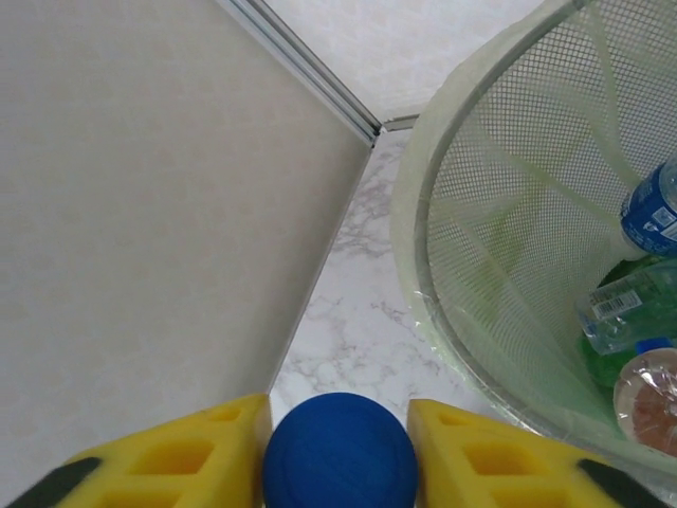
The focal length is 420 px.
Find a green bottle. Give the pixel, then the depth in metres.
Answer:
(624, 307), 0.306 metres

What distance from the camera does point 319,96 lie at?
0.790 metres

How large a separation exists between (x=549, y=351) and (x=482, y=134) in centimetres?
17.1

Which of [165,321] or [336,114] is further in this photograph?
[336,114]

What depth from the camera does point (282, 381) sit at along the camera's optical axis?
69.1cm

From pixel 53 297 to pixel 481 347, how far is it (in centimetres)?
54.6

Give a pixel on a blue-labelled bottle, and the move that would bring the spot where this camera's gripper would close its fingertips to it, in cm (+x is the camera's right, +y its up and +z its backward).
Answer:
[654, 212], offset (22.7, 6.9, -20.4)

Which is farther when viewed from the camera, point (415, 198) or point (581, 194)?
point (581, 194)

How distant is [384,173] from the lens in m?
0.748

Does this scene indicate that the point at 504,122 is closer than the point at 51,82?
Yes

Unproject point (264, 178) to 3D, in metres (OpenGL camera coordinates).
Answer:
(-0.129, 0.139, -0.732)

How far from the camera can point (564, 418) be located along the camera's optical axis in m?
0.161

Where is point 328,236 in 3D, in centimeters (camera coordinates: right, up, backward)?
(-1.9, 4.1, -82.6)

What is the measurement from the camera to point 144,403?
624mm

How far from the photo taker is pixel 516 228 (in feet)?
1.040

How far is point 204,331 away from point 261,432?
0.634 meters

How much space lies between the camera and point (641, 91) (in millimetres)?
269

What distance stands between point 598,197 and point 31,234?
2.028 ft

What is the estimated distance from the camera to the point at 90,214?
55.3cm
